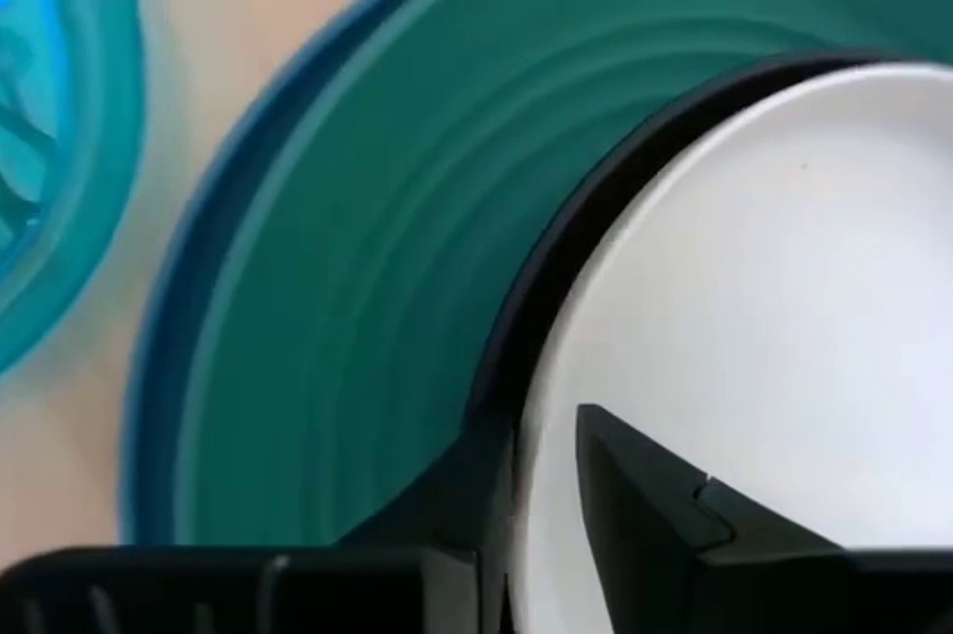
Operator: whats the distance to the large teal plate seen at (493,90) from the gripper fingers
1) 4.7 cm 2) 1.5 cm 3) 8.2 cm 4) 2.7 cm
Robot: 3) 8.2 cm
Operator: How much should the hand move in the plane at right angles to the fingers to point right at the white plate seen at (812,323)?
1) 6.9 cm right, 0.5 cm up 2) 6.9 cm left, 0.5 cm up
Robot: 1) 6.9 cm right, 0.5 cm up
Operator: The white plate seen at (812,323) — depth?
1) 8.9 cm 2) 5.4 cm 3) 14.5 cm
Robot: 3) 14.5 cm
